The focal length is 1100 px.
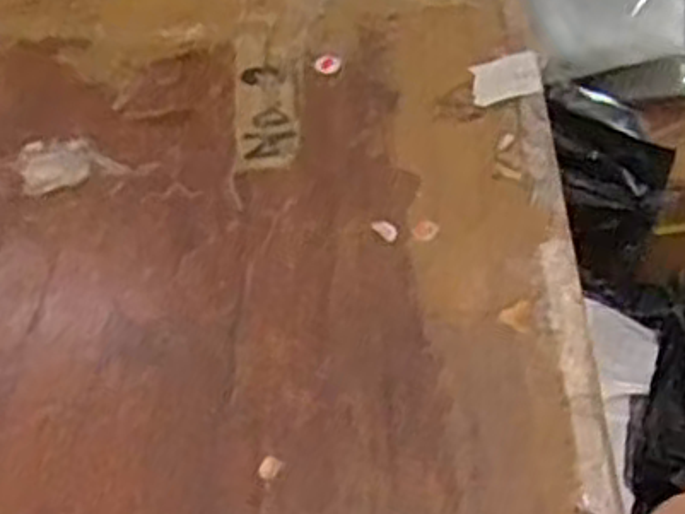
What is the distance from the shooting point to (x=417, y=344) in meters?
0.362

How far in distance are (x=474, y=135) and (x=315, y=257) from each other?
8.5 cm

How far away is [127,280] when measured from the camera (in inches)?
15.04

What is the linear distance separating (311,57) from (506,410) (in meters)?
0.185

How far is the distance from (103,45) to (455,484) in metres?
0.244

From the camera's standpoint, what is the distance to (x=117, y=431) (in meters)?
0.347

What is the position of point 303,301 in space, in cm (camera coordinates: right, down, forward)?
(-1.3, 1.5, 37.4)

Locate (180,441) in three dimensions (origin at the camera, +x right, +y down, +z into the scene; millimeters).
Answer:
(-49, 56, 343)

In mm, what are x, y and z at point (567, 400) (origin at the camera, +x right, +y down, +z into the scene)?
(71, 45, 346)

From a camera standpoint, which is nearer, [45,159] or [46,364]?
[46,364]

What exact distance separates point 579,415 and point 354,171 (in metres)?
0.128

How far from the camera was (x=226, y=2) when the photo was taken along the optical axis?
478 millimetres

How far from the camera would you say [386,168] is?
414mm

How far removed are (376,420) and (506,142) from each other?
0.132 metres

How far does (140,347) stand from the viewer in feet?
1.200

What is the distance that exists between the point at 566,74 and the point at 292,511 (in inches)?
31.03

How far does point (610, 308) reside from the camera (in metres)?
1.093

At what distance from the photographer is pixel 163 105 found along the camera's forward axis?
44.1 cm

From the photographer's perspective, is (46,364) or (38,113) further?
(38,113)

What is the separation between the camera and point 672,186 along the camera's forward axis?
106.6cm
